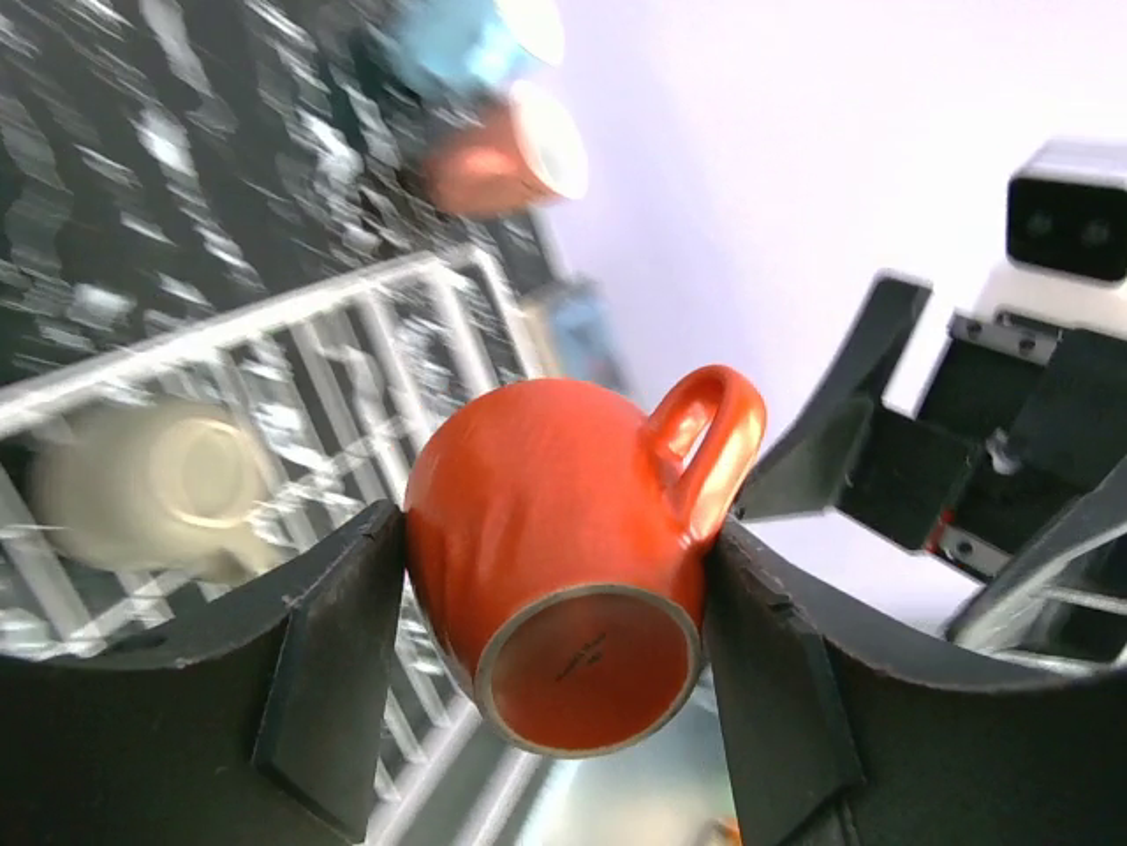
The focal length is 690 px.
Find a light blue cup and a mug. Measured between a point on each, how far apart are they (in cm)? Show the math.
Light blue cup: at (460, 48), depth ≈ 49.9 cm
Mug: at (566, 510), depth ≈ 11.4 cm
Difference in the image plane ≈ 30.2 cm
Depth difference = 49.9 - 11.4 = 38.5 cm
Total distance = √(difference in the image plane² + depth difference²) = √(30.2² + 38.5²) = 48.9 cm
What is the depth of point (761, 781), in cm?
9.8
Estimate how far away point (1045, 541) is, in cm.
19.3
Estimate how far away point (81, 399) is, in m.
0.309
